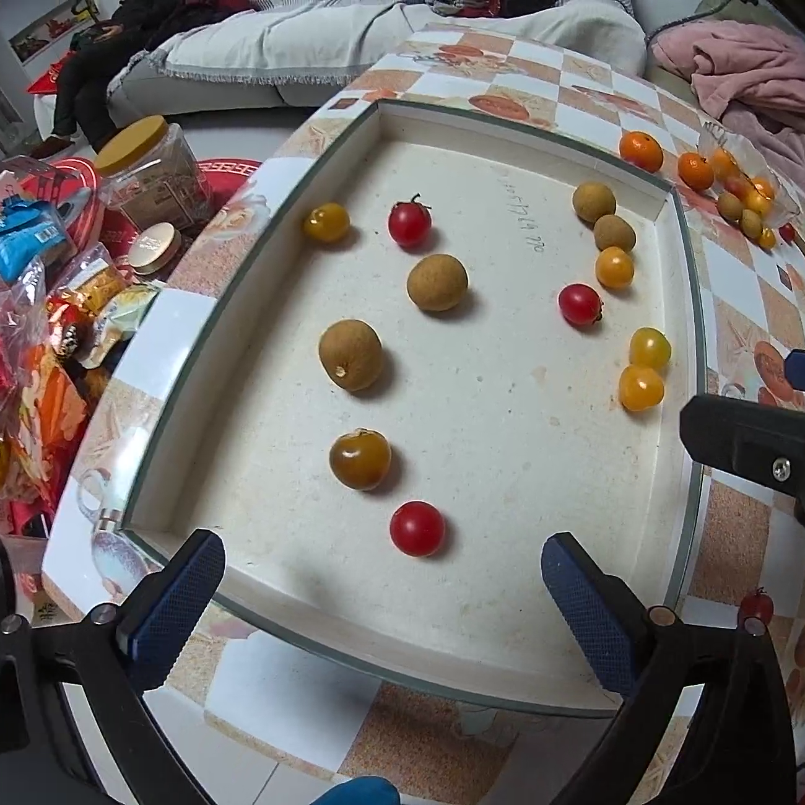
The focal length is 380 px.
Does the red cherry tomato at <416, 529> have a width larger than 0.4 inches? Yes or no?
Yes
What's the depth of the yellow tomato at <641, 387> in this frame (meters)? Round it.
0.14
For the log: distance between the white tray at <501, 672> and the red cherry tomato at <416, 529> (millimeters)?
74
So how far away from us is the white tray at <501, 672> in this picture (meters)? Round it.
0.12
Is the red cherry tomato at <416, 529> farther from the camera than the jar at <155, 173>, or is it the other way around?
jar
